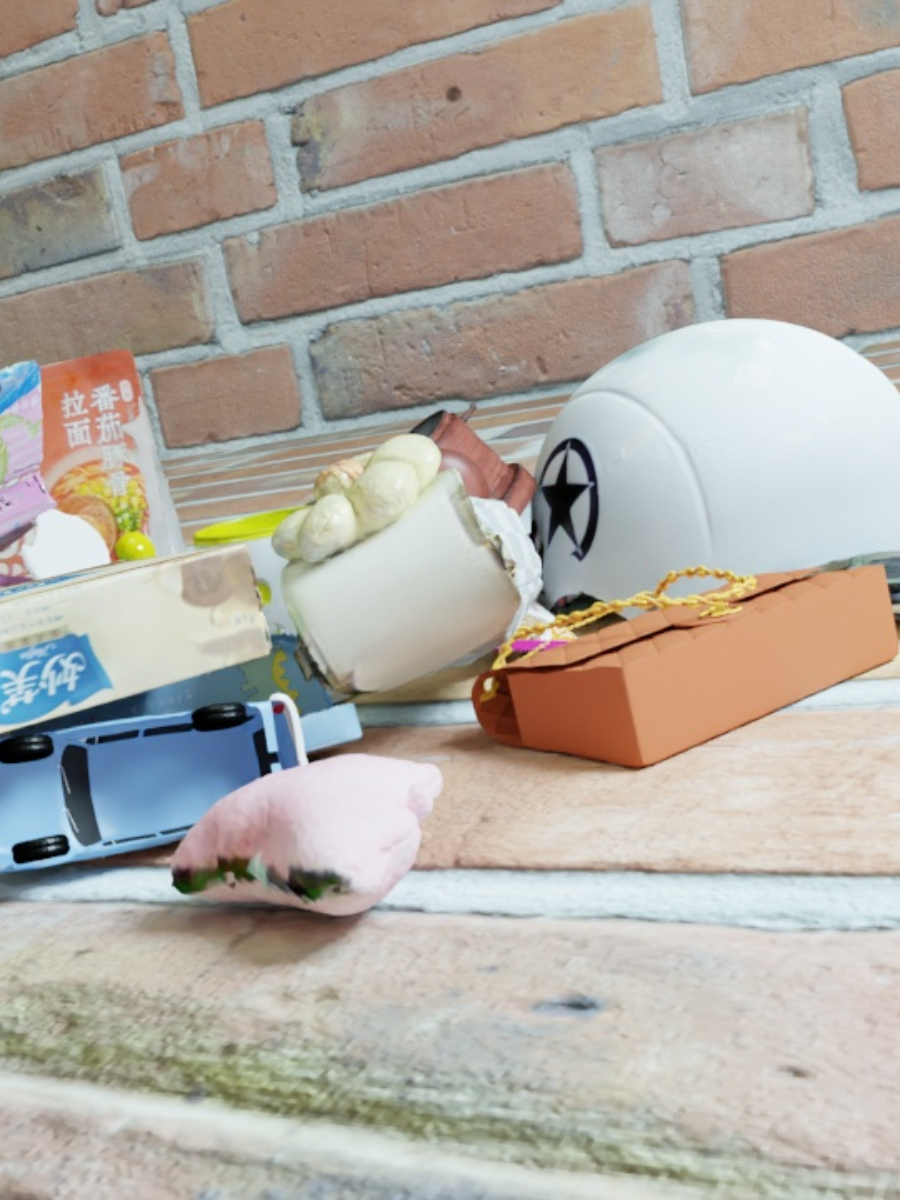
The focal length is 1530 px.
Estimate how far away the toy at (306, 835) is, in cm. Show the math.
Edges: (193, 826), (417, 857)
Physical size: about 8.3 cm
Apparent size = sqrt((417 - 193)^2 + (857 - 826)^2) = 226 px
Depth = focal length * physical size / apparent size = 1530 * 8.3 / 226 = 56.2 cm
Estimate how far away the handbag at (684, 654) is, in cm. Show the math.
Edges: (490, 737), (892, 608)
Physical size: about 19.9 cm
Apparent size = sqrt((892 - 490)^2 + (737 - 608)^2) = 422 px
Depth = focal length * physical size / apparent size = 1530 * 19.9 / 422 = 72.1 cm
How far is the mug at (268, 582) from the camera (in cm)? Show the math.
Edges: (262, 512), (307, 711)
Physical size: about 11.7 cm
Apparent size = sqrt((307 - 262)^2 + (711 - 512)^2) = 204 px
Depth = focal length * physical size / apparent size = 1530 * 11.7 / 204 = 87.8 cm
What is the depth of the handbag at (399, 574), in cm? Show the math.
Edges: (305, 661), (527, 526)
Physical size: about 13.2 cm
Apparent size = sqrt((527 - 305)^2 + (661 - 526)^2) = 260 px
Depth = focal length * physical size / apparent size = 1530 * 13.2 / 260 = 77.7 cm
